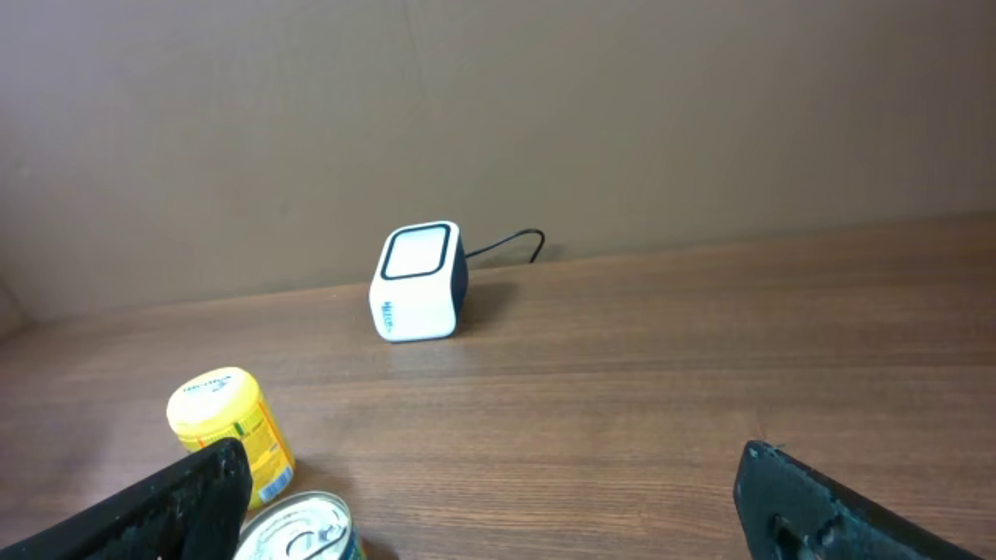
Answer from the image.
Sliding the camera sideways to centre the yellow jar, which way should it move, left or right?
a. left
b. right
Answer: a
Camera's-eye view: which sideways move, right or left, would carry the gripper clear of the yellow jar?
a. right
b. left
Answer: a
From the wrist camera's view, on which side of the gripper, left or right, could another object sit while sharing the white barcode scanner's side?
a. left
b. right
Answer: a
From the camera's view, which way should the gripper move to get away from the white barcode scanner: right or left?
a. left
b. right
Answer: b
